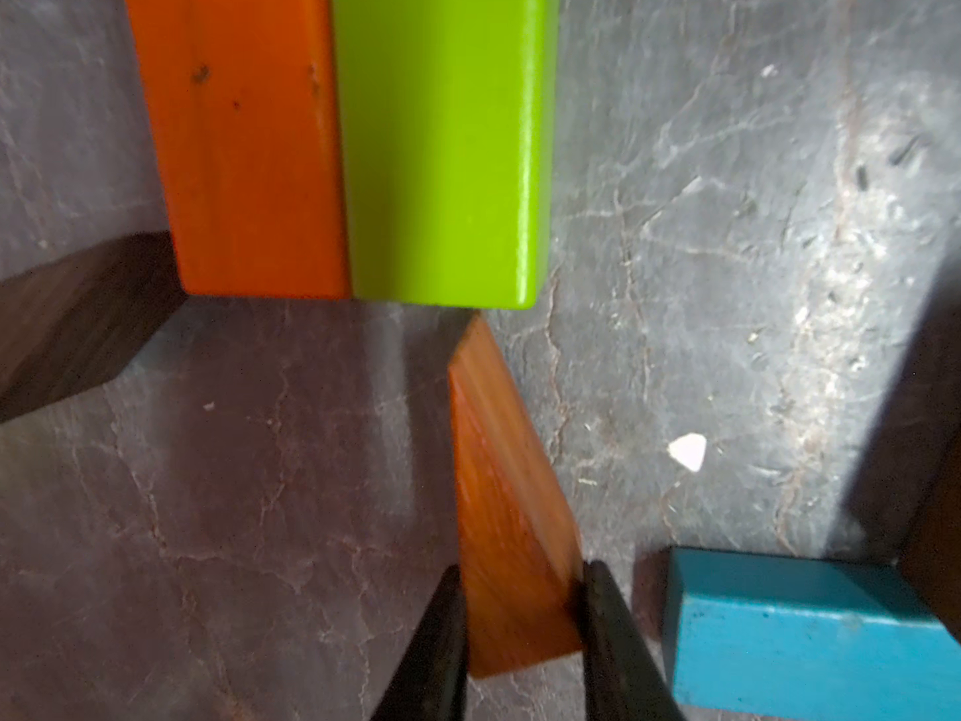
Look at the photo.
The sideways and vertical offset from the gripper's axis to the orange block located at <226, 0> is 42 millimetres to the left and 99 millimetres up.
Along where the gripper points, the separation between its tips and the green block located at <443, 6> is 9 millimetres.
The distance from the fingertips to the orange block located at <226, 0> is 108 millimetres.
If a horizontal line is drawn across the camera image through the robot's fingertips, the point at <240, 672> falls below it.
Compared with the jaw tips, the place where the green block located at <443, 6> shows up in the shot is higher.
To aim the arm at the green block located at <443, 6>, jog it 11 millimetres to the left and 98 millimetres up.
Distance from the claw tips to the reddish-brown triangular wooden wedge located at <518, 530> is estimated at 26 millimetres.
